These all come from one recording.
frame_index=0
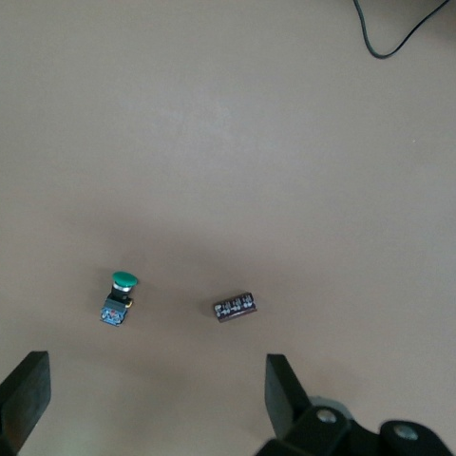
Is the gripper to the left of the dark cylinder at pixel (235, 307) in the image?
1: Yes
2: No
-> 1
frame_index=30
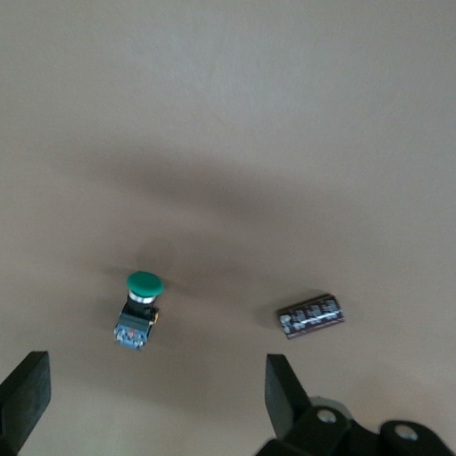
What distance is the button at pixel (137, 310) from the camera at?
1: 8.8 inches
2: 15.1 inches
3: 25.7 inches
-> 2
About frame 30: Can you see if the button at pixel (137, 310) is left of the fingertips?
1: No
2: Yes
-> 2
